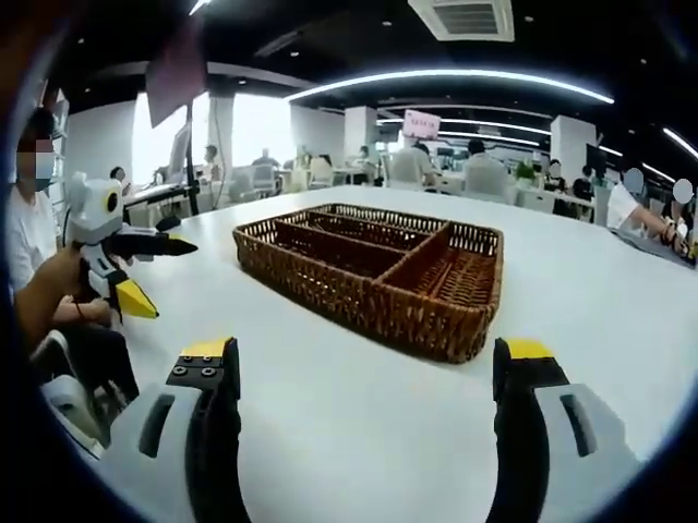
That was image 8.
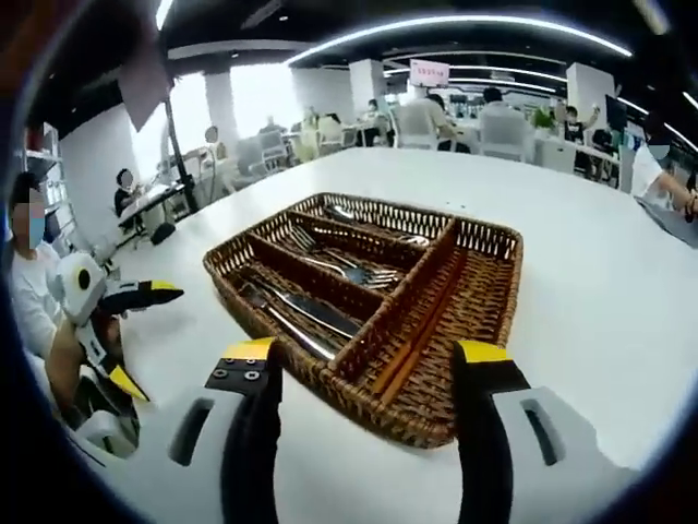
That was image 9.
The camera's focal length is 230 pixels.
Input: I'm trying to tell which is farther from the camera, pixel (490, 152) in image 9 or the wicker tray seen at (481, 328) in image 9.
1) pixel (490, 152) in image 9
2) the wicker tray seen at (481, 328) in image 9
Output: 1) pixel (490, 152) in image 9
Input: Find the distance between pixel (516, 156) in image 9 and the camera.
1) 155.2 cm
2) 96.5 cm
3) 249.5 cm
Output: 1) 155.2 cm
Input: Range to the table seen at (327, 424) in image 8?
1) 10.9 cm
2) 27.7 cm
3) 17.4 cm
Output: 1) 10.9 cm
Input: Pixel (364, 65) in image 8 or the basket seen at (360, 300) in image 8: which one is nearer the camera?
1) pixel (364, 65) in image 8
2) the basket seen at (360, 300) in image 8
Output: 2) the basket seen at (360, 300) in image 8
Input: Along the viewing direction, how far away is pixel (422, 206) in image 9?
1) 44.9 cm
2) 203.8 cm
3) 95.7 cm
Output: 1) 44.9 cm
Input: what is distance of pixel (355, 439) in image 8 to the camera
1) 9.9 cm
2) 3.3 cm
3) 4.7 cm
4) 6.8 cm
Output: 1) 9.9 cm
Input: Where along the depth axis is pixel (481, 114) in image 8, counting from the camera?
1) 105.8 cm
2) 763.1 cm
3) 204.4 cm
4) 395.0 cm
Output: 4) 395.0 cm
